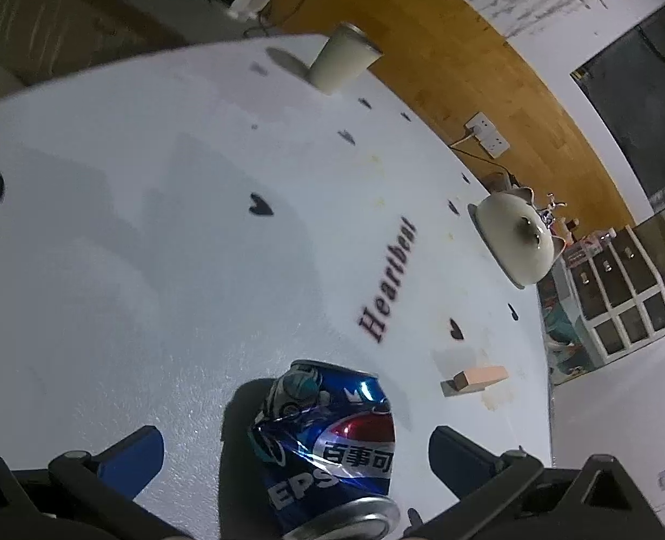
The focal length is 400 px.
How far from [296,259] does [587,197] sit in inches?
59.60

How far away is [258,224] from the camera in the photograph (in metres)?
0.317

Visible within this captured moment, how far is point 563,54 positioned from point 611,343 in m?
1.012

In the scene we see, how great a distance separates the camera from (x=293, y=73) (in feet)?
1.849

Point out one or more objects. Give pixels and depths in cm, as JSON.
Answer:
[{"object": "paper cup", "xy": [344, 58], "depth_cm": 53.9}, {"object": "crushed blue cola can", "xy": [327, 442], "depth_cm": 19.0}, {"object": "white bowl-like dish", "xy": [514, 234], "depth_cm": 65.3}, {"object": "white table", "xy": [81, 277], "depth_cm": 19.5}]

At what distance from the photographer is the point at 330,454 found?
0.186 metres

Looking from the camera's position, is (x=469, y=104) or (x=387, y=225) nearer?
(x=387, y=225)

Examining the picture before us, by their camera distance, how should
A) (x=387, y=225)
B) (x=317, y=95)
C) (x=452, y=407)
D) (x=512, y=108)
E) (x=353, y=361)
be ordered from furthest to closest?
(x=512, y=108) > (x=317, y=95) > (x=387, y=225) > (x=452, y=407) > (x=353, y=361)

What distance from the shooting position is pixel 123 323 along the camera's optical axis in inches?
7.79

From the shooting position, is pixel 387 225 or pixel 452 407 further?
pixel 387 225

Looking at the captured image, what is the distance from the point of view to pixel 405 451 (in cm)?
28.4

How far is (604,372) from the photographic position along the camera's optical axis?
108.0 centimetres

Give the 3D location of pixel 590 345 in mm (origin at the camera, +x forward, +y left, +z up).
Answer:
(1080, -831, -203)

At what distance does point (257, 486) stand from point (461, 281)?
0.405m

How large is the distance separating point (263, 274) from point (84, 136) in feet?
0.579

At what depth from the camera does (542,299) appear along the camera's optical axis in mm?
1131

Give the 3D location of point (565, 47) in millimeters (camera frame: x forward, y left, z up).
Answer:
(1117, -850, 842)

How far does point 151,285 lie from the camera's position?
0.733ft
